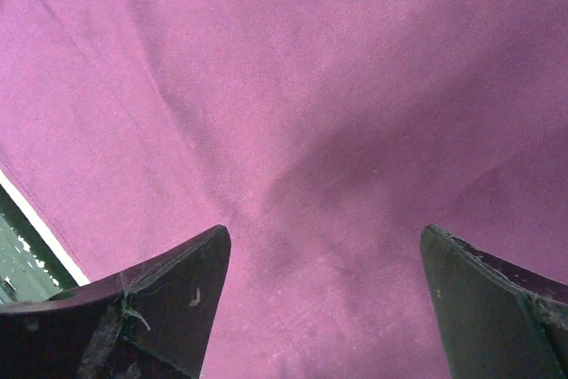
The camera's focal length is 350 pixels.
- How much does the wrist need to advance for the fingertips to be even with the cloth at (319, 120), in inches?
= 1.9
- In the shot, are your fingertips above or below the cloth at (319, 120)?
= Below.
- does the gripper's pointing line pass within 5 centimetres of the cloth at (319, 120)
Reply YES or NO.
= YES.
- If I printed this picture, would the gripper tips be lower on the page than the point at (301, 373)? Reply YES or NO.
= NO.
